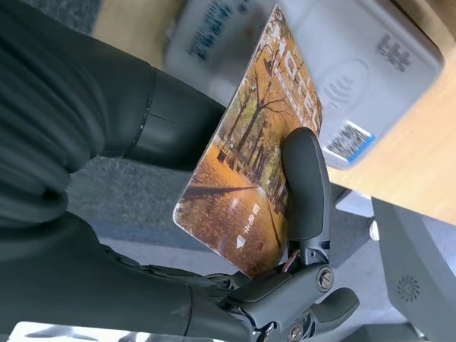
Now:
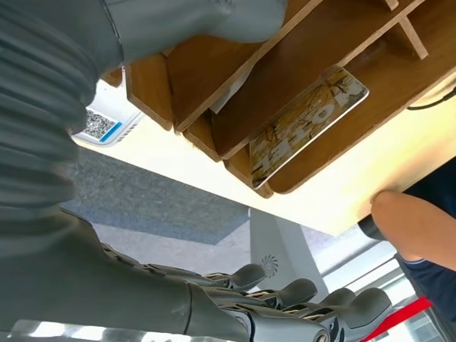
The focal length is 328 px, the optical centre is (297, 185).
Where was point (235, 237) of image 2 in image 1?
[357, 259]
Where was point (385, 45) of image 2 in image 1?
out of view
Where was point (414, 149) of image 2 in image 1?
out of view
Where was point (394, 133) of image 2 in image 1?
out of view
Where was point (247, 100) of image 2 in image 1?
out of view
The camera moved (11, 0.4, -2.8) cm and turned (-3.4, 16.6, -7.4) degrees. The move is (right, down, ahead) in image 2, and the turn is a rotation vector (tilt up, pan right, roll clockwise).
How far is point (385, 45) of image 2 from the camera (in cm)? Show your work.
Same point in image 1: out of view, so can't triangulate
Depth ≈ 15.3 cm
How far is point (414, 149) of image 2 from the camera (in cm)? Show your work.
Same point in image 1: out of view, so can't triangulate
Depth ≈ 47.7 cm
